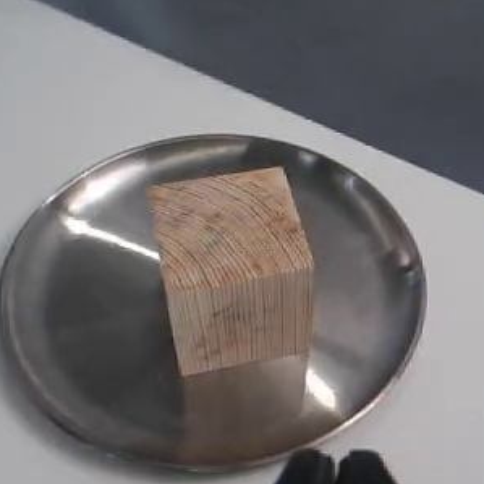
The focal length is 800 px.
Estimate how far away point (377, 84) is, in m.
1.115
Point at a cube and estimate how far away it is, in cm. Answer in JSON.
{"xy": [232, 242], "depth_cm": 43.3}
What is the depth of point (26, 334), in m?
0.479
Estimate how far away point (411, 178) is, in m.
0.587
